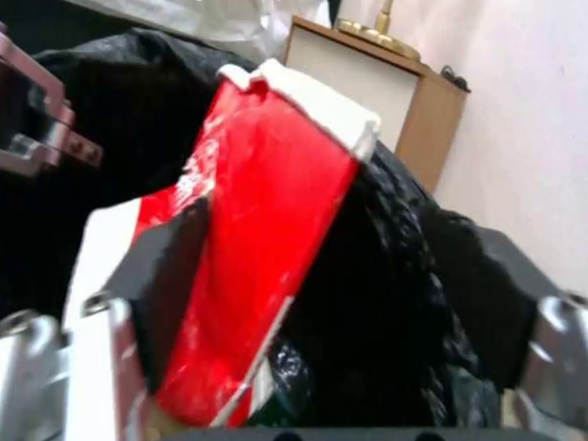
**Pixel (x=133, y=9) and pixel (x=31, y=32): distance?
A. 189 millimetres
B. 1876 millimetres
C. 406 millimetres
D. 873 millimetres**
A. 189 millimetres

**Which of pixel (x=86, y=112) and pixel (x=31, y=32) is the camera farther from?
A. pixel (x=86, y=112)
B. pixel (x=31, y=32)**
B. pixel (x=31, y=32)

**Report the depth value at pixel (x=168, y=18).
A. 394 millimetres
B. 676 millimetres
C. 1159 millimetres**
B. 676 millimetres

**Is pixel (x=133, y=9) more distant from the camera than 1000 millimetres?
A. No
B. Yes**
A. No

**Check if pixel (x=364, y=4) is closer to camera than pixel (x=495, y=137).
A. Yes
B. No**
B. No

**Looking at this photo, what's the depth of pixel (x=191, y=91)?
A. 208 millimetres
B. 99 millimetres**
A. 208 millimetres

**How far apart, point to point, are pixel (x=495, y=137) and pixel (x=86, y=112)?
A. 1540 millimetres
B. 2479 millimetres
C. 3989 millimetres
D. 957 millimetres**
D. 957 millimetres

